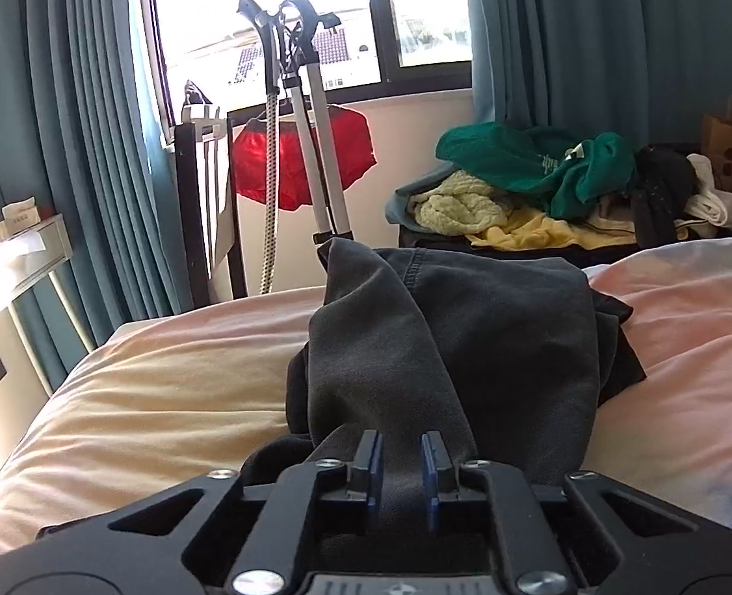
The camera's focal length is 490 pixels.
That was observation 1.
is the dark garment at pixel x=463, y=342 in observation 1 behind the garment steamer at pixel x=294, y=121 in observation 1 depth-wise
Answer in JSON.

{"value": false}

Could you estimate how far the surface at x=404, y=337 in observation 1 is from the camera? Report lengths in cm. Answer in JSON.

{"value_cm": 25.1}

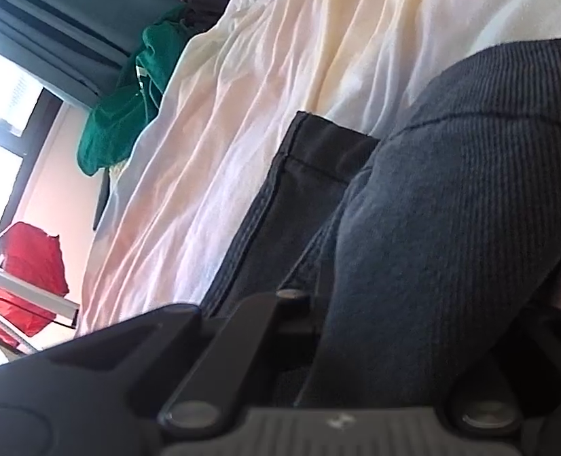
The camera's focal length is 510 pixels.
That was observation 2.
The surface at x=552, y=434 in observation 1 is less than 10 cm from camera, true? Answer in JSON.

{"value": false}

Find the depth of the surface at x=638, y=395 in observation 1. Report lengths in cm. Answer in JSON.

{"value_cm": 31.3}

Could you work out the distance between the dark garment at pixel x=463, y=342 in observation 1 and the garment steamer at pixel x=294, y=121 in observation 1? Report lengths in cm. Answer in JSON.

{"value_cm": 96.0}

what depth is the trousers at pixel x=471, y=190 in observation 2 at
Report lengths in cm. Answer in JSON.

{"value_cm": 6.7}

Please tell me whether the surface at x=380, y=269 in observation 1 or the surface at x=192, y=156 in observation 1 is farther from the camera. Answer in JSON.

{"value": "surface at x=192, y=156 in observation 1"}

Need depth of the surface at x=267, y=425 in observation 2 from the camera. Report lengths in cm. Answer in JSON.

{"value_cm": 5.9}

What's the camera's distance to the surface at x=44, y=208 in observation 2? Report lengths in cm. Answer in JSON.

{"value_cm": 184.2}

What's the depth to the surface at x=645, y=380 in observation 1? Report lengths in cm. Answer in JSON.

{"value_cm": 32.6}

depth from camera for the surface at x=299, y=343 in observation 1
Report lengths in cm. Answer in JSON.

{"value_cm": 42.0}

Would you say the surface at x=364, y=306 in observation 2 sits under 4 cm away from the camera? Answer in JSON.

{"value": false}

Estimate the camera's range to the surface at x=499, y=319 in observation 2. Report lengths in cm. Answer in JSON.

{"value_cm": 6.5}

